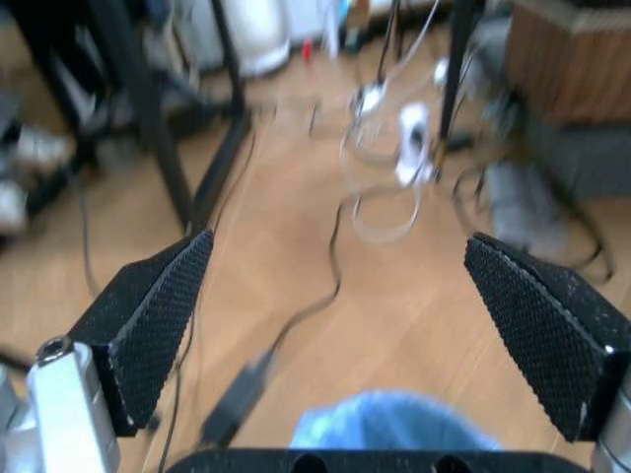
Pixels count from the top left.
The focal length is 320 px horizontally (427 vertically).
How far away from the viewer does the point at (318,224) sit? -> 96.5 centimetres, roughly.
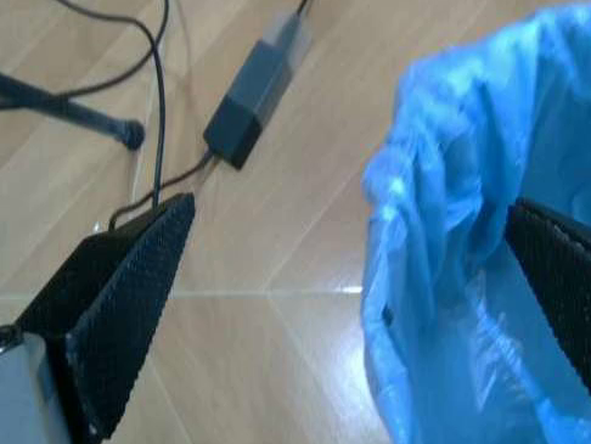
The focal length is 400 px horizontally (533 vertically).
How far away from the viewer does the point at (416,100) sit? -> 18.6 centimetres, roughly.
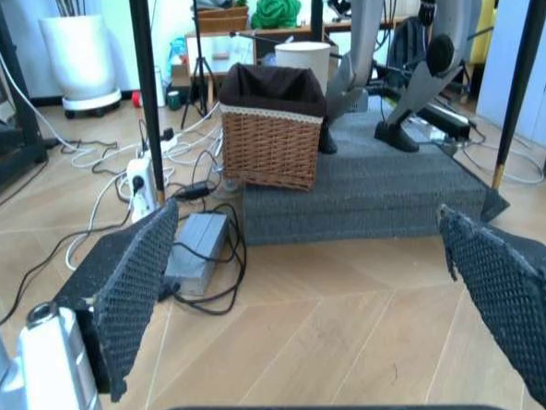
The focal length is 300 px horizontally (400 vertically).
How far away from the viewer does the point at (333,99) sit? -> 103.2 centimetres, roughly.
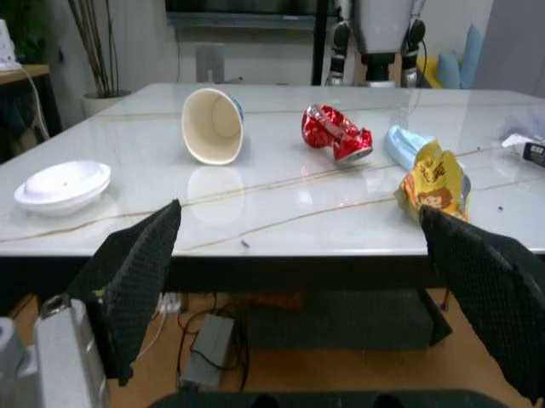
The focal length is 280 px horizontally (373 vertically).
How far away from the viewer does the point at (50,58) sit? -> 231.3 centimetres, roughly.
